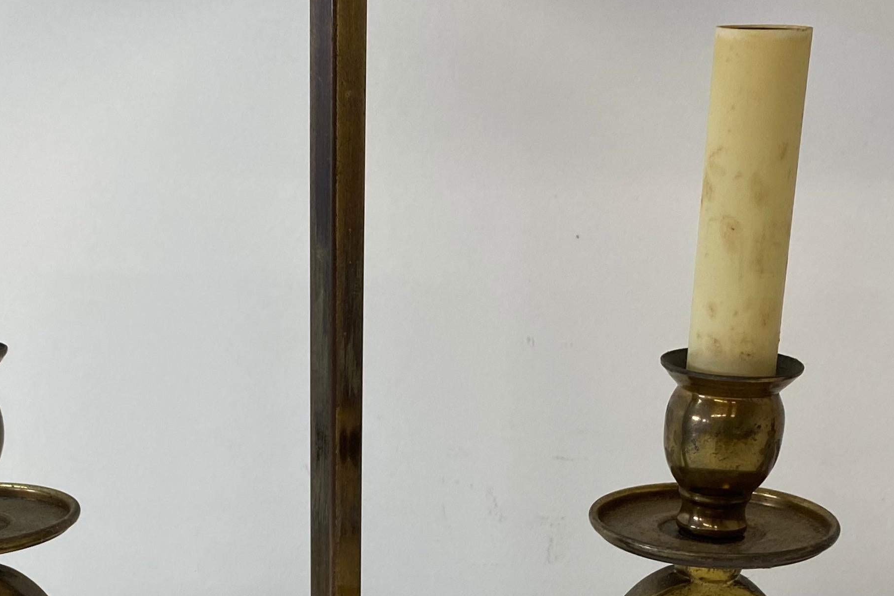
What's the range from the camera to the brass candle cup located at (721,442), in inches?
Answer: 26.0
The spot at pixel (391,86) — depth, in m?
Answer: 0.831
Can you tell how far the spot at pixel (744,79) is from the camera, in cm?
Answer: 63.8
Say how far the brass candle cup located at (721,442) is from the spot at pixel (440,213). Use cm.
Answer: 21.8
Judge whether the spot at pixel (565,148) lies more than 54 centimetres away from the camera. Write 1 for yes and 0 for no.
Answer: 1
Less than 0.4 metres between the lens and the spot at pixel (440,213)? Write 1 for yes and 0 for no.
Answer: 0
